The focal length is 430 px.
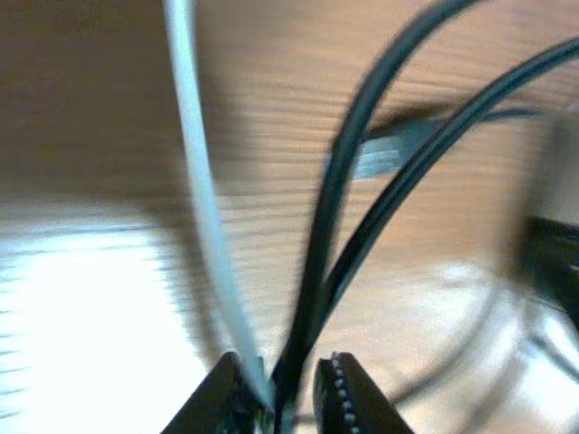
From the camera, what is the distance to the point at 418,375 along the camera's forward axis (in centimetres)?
22.6

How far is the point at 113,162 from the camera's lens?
0.105m

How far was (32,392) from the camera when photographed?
0.376 ft

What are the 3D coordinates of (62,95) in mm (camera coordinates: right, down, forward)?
(-50, -27, 95)

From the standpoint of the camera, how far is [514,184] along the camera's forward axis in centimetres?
20.9

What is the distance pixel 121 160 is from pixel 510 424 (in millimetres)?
359

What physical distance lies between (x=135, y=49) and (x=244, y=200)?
1.97 inches

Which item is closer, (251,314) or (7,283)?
(7,283)

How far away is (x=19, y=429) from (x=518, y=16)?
0.219 m

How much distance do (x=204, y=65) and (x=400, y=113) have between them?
7.3 centimetres

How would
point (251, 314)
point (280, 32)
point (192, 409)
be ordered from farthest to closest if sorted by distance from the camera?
point (251, 314), point (280, 32), point (192, 409)

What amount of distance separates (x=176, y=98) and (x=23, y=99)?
33mm

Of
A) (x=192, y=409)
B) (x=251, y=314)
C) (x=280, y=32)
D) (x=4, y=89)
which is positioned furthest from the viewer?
(x=251, y=314)

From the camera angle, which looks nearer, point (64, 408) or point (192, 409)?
point (192, 409)

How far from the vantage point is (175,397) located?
142mm

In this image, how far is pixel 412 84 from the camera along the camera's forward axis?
0.489ft

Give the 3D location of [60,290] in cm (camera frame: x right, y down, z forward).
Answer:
(-5.9, 1.9, 10.9)

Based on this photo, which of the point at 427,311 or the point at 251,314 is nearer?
the point at 251,314

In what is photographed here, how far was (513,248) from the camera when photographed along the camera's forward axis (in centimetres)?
23.1

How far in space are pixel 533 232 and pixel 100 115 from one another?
0.215 metres

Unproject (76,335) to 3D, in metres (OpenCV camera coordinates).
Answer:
(-0.058, 0.032, 0.116)

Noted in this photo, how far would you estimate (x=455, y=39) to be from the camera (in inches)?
6.01

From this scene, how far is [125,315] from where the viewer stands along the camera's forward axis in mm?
121
